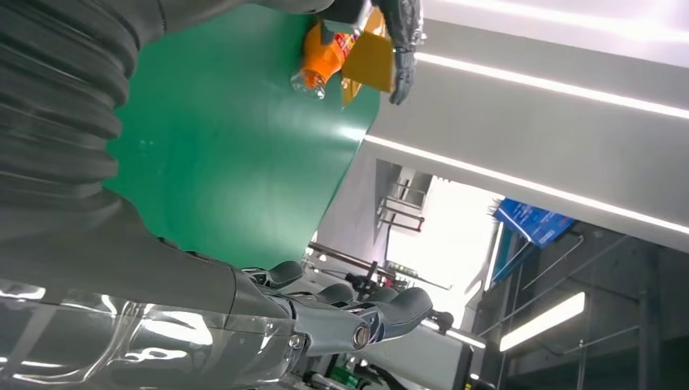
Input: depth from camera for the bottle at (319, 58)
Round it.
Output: roughly 56 centimetres
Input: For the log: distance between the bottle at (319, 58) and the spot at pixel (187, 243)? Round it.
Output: roughly 35 centimetres
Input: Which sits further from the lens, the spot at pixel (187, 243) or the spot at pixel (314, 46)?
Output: the spot at pixel (314, 46)
